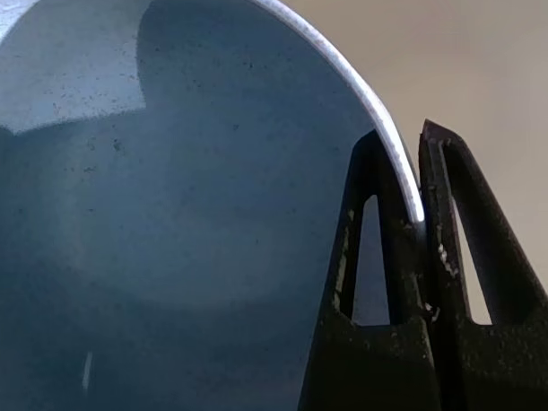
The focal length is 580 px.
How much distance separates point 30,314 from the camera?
175 mm

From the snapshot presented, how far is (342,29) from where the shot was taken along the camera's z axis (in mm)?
205

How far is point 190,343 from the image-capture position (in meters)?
0.18

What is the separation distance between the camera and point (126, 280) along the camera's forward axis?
18.0 centimetres

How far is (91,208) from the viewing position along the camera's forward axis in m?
0.18

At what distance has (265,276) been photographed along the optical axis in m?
0.17

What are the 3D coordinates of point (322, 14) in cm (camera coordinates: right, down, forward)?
(1.8, -6.9, 20.6)

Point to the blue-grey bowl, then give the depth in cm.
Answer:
(91,228), 17.8 cm

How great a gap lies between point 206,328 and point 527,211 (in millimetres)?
117

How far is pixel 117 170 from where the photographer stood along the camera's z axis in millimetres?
173

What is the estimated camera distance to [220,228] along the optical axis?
0.563 feet

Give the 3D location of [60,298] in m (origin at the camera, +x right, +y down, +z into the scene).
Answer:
(-0.059, 0.026, 0.178)

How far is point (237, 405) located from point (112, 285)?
0.164 ft

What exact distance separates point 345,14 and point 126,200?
0.319 feet
